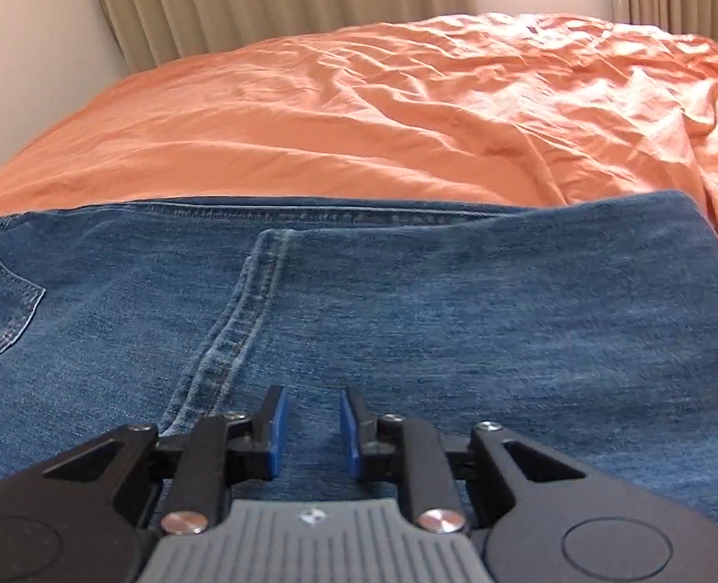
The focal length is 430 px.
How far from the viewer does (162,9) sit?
1434 mm

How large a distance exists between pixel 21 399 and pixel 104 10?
2105mm

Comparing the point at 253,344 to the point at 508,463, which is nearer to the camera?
the point at 508,463

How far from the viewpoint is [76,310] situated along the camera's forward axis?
22.1cm

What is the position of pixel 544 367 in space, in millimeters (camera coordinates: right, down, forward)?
(73, 30, 160)

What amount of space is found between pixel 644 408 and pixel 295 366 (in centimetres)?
14.4

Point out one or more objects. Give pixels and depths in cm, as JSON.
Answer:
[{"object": "orange bed cover", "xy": [436, 104], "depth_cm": 37.7}]

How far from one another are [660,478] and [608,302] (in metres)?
0.09

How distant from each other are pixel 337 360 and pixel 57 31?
1.92m

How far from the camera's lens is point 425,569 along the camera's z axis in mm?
48

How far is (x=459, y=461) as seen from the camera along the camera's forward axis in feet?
0.28

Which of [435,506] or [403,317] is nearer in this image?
[435,506]

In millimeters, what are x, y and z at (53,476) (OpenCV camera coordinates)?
(-54, 34, 60)

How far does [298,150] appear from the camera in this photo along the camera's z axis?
0.33 meters

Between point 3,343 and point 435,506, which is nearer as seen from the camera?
point 435,506

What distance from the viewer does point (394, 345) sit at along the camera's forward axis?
0.18m

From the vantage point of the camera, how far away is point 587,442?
133mm

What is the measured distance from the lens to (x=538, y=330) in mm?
175
